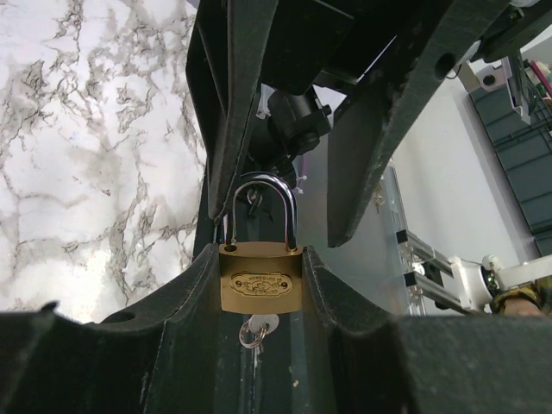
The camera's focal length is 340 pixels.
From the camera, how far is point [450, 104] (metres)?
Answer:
Close to 2.72 m.
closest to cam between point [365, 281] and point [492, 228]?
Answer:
Pretty sure it's point [365, 281].
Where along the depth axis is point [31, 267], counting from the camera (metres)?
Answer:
It's 0.27 m away.
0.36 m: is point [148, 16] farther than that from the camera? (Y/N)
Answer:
Y.
